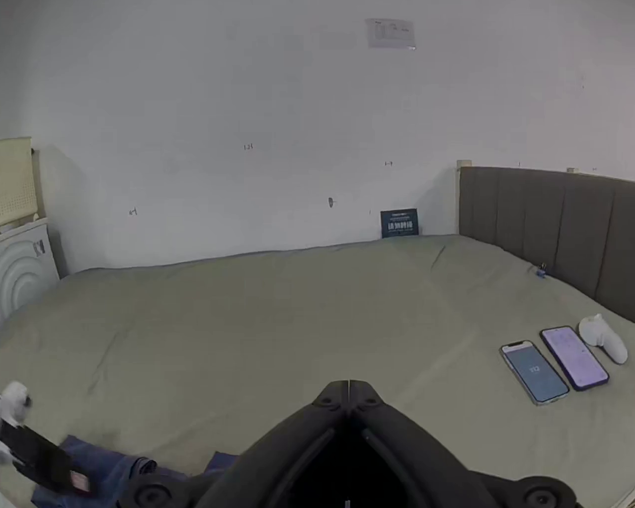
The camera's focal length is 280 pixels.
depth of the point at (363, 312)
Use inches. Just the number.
24.1
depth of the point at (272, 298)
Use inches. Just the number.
29.4
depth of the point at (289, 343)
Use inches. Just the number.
20.9
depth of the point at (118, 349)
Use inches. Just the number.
21.0
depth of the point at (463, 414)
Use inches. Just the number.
12.2
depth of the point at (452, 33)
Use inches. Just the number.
38.5
